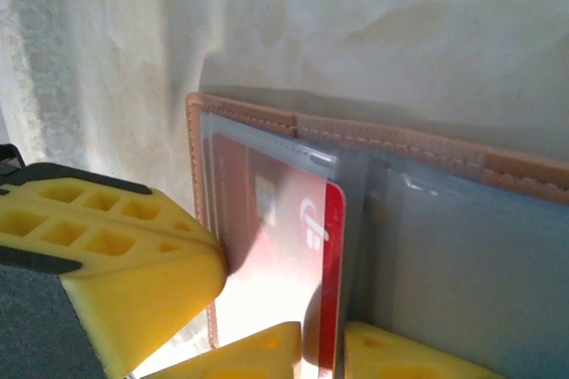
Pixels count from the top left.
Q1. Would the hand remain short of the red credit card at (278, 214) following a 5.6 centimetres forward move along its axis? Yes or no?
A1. no

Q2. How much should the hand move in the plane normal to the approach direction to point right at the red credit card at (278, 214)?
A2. 11 millimetres to the left and 22 millimetres up

